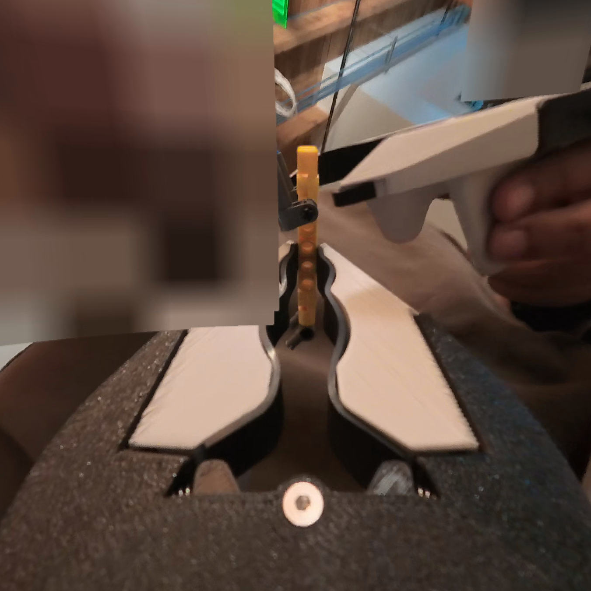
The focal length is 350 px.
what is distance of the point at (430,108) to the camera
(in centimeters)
408.8 centimeters

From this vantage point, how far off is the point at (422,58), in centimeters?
445.4 centimeters

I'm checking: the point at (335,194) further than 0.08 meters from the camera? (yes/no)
Yes

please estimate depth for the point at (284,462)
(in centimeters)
18.2 centimeters

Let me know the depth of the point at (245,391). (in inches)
3.0 inches

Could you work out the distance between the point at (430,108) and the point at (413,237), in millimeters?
4764 millimeters

